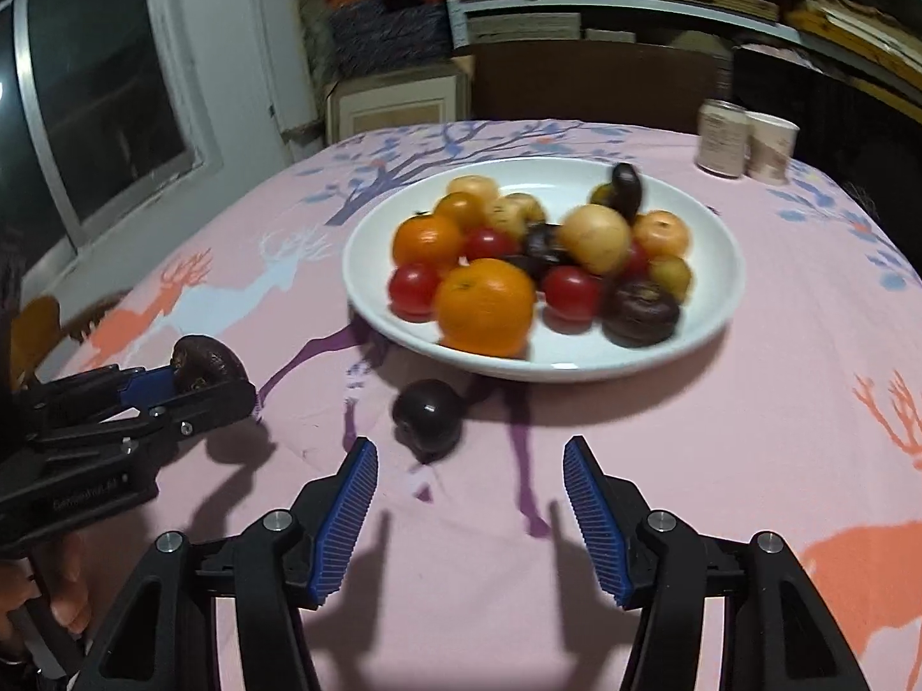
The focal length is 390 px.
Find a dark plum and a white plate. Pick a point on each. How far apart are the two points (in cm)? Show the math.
Dark plum: pixel (426, 415), depth ≈ 15.9 cm
White plate: pixel (712, 293), depth ≈ 19.5 cm
Gap in the image plane ≈ 16.8 cm
Depth gap = 19.5 − 15.9 = 3.6 cm
Straight-line distance = √(gap in the image plane² + depth gap²) = √(16.8² + 3.6²) = 17.2 cm
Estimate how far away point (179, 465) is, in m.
0.17
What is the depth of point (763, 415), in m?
0.15
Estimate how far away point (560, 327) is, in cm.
20.8
